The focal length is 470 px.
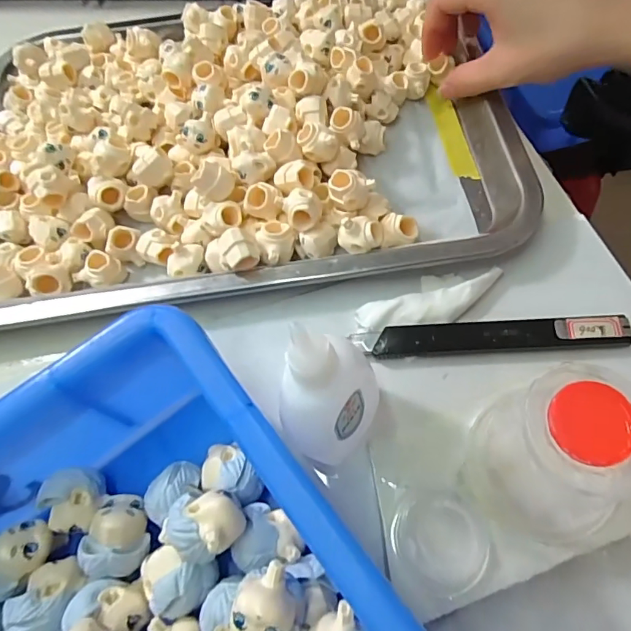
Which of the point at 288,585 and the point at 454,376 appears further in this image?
the point at 454,376

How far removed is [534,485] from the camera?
184mm

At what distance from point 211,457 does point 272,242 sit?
108mm

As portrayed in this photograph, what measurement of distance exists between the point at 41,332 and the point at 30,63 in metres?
0.209

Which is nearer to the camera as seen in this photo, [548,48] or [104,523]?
[104,523]

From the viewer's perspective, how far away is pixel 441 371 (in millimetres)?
223

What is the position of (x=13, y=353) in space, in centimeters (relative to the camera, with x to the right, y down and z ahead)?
(-15.7, 1.9, 27.0)

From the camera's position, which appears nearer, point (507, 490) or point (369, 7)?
point (507, 490)

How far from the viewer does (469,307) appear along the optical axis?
0.227 metres

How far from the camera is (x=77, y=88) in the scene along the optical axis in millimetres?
338

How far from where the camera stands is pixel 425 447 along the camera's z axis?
7.90 inches

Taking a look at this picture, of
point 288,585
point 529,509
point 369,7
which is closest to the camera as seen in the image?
point 288,585

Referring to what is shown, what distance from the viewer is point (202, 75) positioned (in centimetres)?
29.9

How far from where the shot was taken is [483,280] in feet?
0.760

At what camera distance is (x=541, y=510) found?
17.9 centimetres

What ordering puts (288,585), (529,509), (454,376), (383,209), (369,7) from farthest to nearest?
(369,7) > (383,209) > (454,376) > (529,509) > (288,585)

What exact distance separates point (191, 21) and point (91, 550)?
0.345 meters

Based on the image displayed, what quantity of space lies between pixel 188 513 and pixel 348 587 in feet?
0.213

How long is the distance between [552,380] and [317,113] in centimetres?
19.6

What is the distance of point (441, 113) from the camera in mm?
306

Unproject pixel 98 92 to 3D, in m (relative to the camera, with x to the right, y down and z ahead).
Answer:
(-0.147, -0.156, 0.335)

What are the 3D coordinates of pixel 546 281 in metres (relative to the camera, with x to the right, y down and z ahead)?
(0.124, -0.019, 0.234)

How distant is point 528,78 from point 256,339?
213 mm
